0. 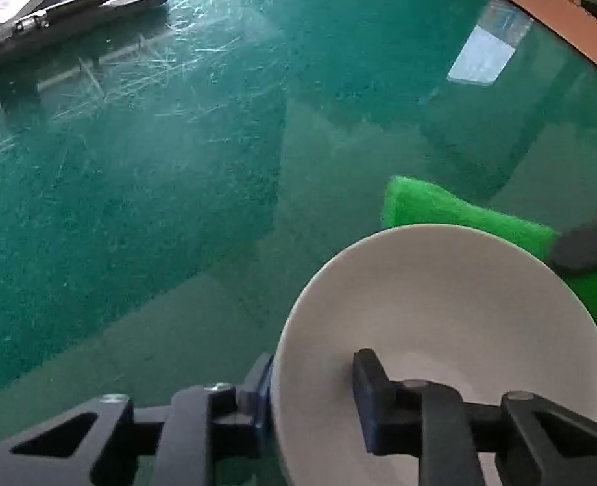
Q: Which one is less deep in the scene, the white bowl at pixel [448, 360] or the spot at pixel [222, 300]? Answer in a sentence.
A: Checking the white bowl at pixel [448, 360] against the spot at pixel [222, 300], the one with less depth is the white bowl at pixel [448, 360].
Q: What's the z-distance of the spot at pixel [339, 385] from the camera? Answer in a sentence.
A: Judging by eye, the spot at pixel [339, 385] is 13.5 cm from the camera.
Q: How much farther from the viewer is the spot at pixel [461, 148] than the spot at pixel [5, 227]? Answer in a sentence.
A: The camera's distance to the spot at pixel [461, 148] is greater than its distance to the spot at pixel [5, 227] by 7.2 cm.
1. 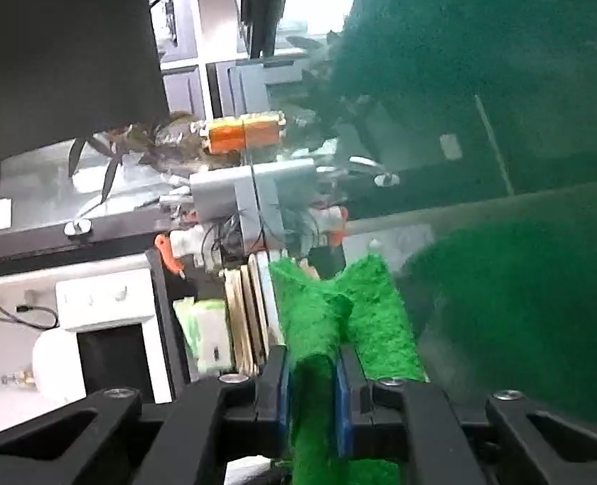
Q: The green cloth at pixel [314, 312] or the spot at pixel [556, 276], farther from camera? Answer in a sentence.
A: When the green cloth at pixel [314, 312] and the spot at pixel [556, 276] are compared by camera distance, the farther is the green cloth at pixel [314, 312].
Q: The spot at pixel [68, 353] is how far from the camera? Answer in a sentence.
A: The depth of the spot at pixel [68, 353] is 117.9 cm.
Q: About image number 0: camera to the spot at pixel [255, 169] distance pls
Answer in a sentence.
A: From the lens, the spot at pixel [255, 169] is about 22.5 cm away.
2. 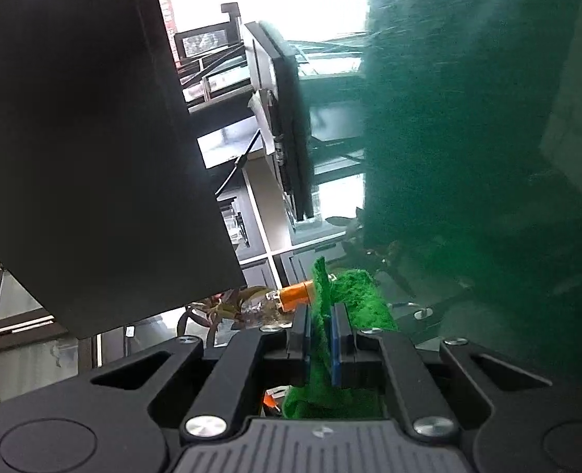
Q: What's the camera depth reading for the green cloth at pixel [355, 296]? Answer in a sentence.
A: Along the camera's viewing axis, the green cloth at pixel [355, 296] is 15.3 cm out.
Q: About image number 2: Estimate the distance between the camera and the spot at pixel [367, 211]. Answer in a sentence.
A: The spot at pixel [367, 211] sits 24.4 cm from the camera.
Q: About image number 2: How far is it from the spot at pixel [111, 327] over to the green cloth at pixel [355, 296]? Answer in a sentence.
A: The segment joining the spot at pixel [111, 327] and the green cloth at pixel [355, 296] has a length of 55.8 cm.
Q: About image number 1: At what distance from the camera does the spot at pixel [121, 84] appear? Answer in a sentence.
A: The camera sees the spot at pixel [121, 84] at a depth of 57.5 cm.
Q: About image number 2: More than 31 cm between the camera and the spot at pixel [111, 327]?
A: Yes
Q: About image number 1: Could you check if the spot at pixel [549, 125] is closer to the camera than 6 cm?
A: No
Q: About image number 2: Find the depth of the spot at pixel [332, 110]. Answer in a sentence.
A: The range from the camera to the spot at pixel [332, 110] is 25.7 cm.
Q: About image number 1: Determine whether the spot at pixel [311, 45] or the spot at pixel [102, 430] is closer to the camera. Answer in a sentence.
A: Looking at the spot at pixel [311, 45] and the spot at pixel [102, 430], the camera sits closer to the spot at pixel [102, 430].
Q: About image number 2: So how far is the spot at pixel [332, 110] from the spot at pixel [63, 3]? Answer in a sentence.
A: Taking depth into account, the spot at pixel [332, 110] and the spot at pixel [63, 3] are 26.6 cm apart.
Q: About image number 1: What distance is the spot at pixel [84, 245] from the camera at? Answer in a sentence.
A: The camera sees the spot at pixel [84, 245] at a depth of 132.9 cm.
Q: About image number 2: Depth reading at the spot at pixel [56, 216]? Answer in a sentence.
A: The camera depth at the spot at pixel [56, 216] is 41.2 cm.
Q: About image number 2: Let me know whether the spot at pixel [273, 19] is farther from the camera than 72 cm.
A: No
